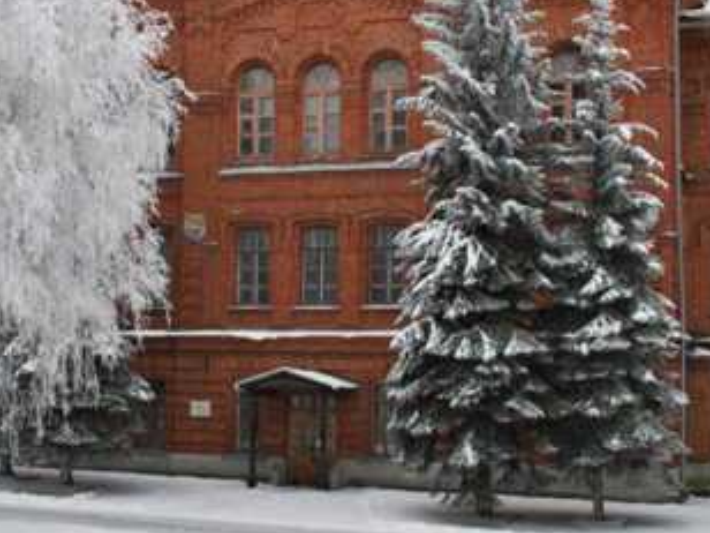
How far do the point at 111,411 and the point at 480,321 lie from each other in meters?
8.85

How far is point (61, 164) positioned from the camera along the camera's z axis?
1916cm

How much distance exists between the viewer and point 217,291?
31.4 meters

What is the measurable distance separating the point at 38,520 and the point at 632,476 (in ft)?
35.0

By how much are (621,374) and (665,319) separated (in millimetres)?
1301

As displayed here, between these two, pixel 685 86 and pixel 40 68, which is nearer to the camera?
pixel 40 68

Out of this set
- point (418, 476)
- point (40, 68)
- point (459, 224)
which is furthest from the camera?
point (418, 476)

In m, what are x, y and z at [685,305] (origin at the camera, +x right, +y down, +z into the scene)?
(7.00, 0.82, 29.25)

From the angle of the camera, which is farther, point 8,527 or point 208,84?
point 208,84

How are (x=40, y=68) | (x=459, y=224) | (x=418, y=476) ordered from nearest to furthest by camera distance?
(x=40, y=68) < (x=459, y=224) < (x=418, y=476)

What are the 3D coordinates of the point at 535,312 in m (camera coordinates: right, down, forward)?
(3.14, 0.79, 23.95)

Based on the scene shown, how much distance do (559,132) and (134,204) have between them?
9.21 m

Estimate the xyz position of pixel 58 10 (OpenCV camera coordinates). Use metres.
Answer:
(-4.19, -3.62, 19.05)

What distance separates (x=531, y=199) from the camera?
2416cm

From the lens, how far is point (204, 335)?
31.1m

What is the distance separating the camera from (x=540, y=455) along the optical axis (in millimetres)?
23384

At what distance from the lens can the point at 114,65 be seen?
20.1 meters

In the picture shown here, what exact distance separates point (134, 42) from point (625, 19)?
12132mm

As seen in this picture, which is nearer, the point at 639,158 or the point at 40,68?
the point at 40,68

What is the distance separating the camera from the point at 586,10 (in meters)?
28.7

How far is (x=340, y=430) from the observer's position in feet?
96.7

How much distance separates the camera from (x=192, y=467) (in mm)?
30586

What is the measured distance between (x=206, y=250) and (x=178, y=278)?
0.94 metres
